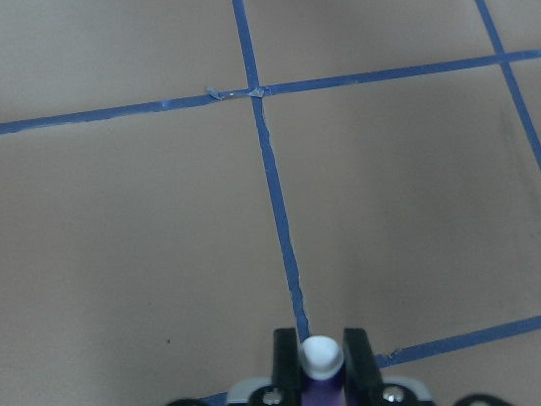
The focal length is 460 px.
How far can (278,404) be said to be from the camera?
0.111 metres

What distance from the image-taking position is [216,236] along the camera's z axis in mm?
365

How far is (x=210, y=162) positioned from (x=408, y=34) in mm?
227

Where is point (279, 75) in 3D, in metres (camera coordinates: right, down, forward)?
(0.008, -0.114, 0.409)

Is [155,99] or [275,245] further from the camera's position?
[155,99]

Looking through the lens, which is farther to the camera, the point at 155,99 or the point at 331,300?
the point at 155,99

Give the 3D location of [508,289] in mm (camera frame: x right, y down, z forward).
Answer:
(193, 70, 370)

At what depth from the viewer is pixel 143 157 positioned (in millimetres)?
378

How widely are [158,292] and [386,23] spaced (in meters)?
0.319

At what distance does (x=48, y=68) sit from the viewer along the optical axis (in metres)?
0.394

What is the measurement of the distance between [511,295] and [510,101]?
179 millimetres

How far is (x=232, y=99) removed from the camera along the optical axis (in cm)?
39.9

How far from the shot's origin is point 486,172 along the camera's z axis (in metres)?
0.397

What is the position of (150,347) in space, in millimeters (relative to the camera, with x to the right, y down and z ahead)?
(-87, 105, 339)

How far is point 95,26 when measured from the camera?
409 millimetres

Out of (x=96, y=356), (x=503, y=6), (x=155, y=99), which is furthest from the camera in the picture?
(x=503, y=6)

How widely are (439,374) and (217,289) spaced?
0.179m

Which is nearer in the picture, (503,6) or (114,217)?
(114,217)

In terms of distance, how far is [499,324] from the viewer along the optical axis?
36.1 centimetres

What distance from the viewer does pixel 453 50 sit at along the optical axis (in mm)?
431

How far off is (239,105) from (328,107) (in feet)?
0.255

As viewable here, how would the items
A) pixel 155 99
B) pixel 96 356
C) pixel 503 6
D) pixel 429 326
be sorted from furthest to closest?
pixel 503 6 > pixel 155 99 > pixel 429 326 > pixel 96 356

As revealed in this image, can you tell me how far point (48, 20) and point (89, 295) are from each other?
0.805 ft
